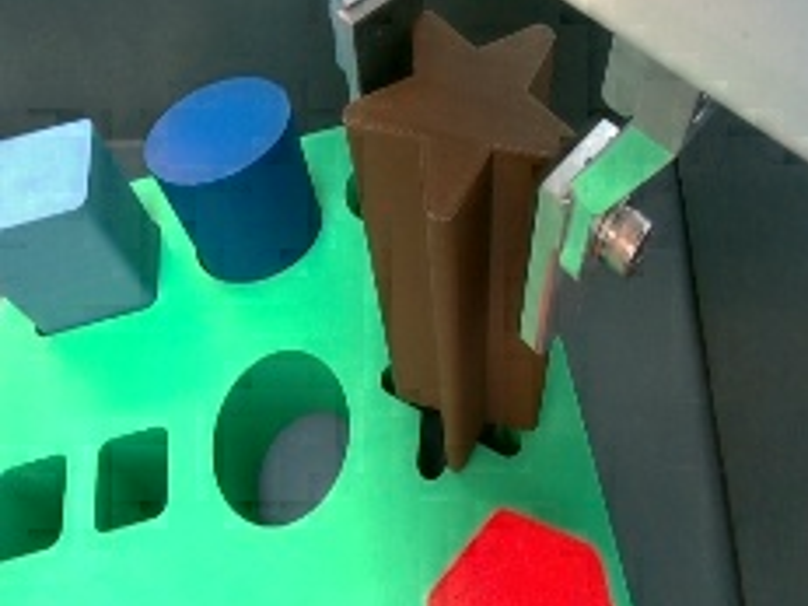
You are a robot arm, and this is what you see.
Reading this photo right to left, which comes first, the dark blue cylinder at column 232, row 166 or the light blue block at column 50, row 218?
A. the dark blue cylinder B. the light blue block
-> A
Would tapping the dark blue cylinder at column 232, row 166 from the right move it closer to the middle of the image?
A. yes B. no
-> B
